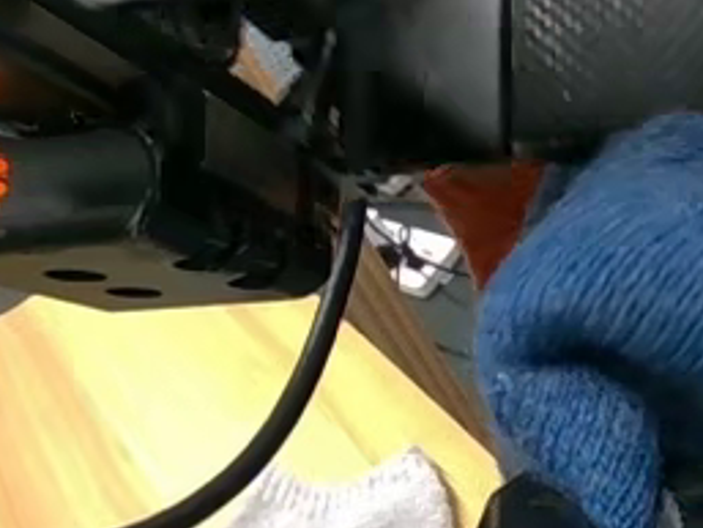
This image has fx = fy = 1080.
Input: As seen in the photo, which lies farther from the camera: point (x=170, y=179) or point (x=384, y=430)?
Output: point (x=384, y=430)
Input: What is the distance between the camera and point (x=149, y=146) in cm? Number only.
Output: 10.3
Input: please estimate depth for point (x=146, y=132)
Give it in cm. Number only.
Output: 10.4
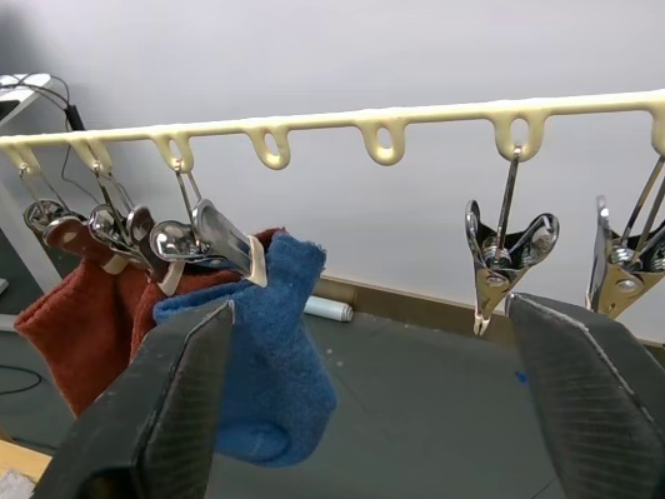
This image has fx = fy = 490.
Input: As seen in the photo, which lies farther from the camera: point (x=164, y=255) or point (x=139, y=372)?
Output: point (x=164, y=255)
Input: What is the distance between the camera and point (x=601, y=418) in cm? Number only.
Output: 7.0
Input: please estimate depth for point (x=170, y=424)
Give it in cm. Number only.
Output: 6.6
